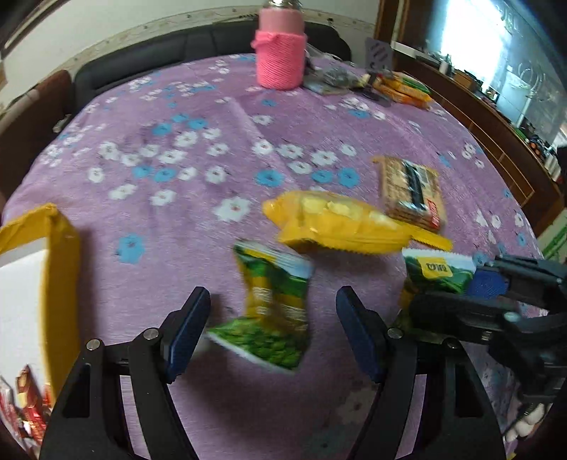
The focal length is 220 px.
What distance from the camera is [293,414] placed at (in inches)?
3.45

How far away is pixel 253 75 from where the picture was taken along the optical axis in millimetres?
338

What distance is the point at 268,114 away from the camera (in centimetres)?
23.7

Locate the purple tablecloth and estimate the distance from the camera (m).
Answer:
(160, 269), 0.130 m

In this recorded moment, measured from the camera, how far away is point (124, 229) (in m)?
0.14

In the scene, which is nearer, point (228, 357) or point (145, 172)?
point (228, 357)

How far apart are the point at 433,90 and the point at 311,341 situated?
122.3cm

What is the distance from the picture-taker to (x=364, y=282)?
0.13 metres

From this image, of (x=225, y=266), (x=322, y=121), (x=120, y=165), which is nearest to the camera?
(x=225, y=266)

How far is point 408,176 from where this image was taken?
6.64 inches

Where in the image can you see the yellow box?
(60, 283)

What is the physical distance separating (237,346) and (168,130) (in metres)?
0.23

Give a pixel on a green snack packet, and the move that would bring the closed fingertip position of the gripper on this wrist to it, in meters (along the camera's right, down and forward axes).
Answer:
(273, 311), offset (0.000, 0.005, -0.027)

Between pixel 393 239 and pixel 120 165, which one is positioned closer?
pixel 393 239

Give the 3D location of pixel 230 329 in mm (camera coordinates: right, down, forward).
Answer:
(-21, 48, 98)

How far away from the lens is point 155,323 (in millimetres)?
111

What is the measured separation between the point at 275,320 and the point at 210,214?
9.1cm

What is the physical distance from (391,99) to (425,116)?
78 millimetres

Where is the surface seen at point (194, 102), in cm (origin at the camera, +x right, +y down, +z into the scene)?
(-11.6, -19.3, 26.9)

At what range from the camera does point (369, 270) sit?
0.14 meters
